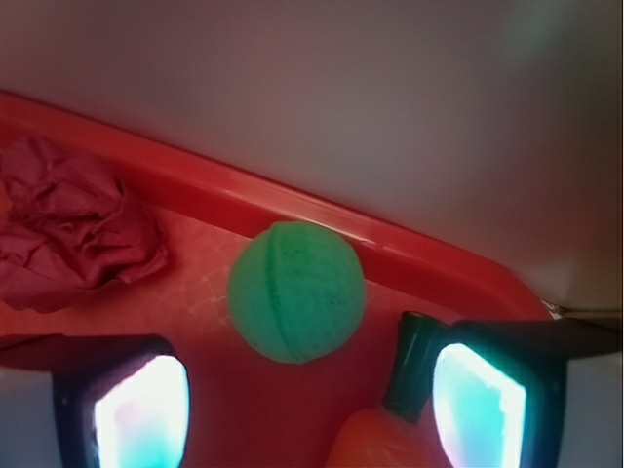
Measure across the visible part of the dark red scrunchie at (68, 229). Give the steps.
Actual span ≈ 4.3 cm
Opposite edges: (84, 154), (84, 298)
Span in pixels = 298 - 154 = 144 px
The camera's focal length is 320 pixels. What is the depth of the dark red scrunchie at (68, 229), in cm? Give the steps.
Depth = focal length × actual span / span in pixels = 320 × 4.3 / 144 = 9.6 cm
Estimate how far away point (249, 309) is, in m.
0.086
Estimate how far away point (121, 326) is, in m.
0.114
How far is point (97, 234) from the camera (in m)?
0.091
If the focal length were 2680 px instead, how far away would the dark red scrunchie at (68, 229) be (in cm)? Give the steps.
Depth = focal length × actual span / span in pixels = 2680 × 4.3 / 144 = 80.0 cm
